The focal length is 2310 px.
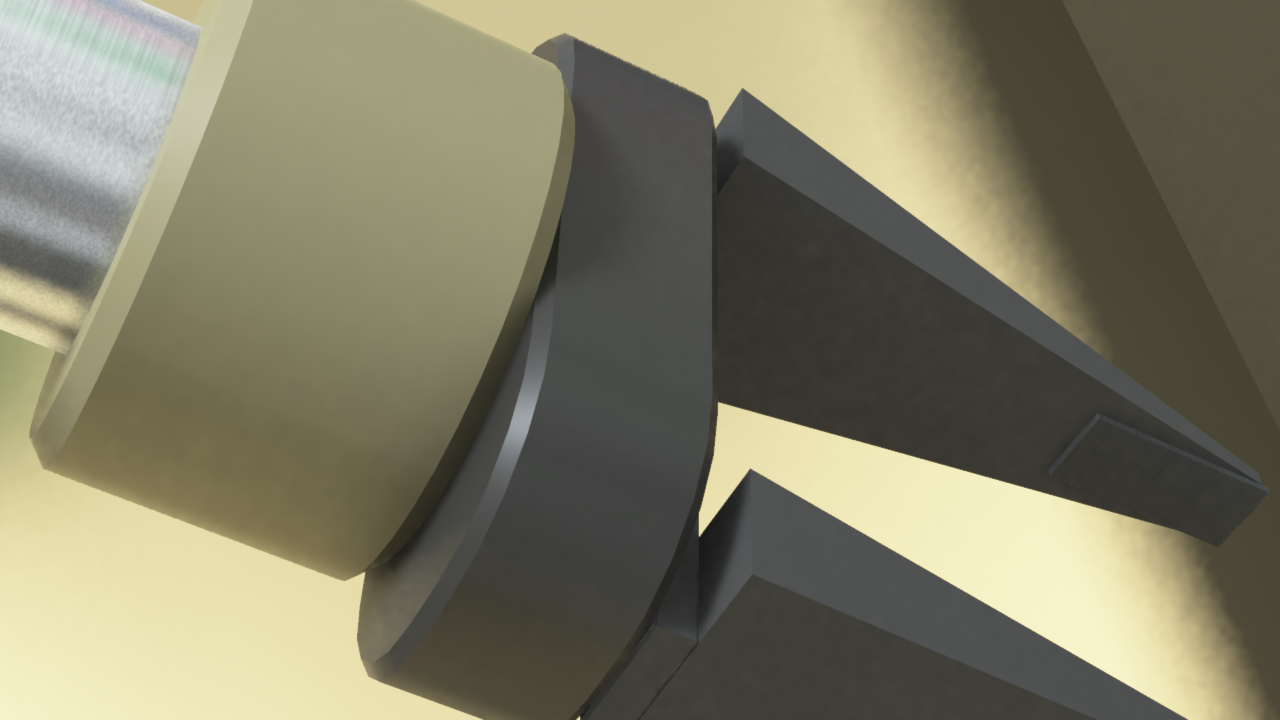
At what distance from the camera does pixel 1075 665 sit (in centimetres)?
29.0

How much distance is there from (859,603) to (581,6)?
0.34 m

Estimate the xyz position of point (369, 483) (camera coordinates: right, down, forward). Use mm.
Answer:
(-32, 14, 271)

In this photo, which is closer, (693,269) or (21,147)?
(21,147)

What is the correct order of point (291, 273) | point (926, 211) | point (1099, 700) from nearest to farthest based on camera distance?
1. point (291, 273)
2. point (1099, 700)
3. point (926, 211)

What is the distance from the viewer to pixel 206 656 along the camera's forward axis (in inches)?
18.19

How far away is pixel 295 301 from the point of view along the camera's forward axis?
0.855 ft

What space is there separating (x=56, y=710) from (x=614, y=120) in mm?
212

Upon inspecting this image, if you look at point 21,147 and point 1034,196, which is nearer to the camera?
point 21,147

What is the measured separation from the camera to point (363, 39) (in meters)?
0.27

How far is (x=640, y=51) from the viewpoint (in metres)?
0.57

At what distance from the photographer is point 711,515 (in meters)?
0.48

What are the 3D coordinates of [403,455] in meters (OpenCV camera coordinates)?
(-0.028, 0.011, 0.269)

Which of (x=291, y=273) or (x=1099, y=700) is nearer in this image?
(x=291, y=273)

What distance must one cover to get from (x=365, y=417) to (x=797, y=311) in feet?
0.31

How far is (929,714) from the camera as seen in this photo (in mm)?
280

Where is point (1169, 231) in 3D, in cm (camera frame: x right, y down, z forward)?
(12.3, -3.0, 53.5)

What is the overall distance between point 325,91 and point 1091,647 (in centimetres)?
25.1

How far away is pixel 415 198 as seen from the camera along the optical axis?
0.27 m

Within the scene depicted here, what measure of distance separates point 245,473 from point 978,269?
0.13m

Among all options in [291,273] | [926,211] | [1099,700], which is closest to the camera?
[291,273]

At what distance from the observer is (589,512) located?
0.849 ft

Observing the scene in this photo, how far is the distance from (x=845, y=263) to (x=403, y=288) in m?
0.09
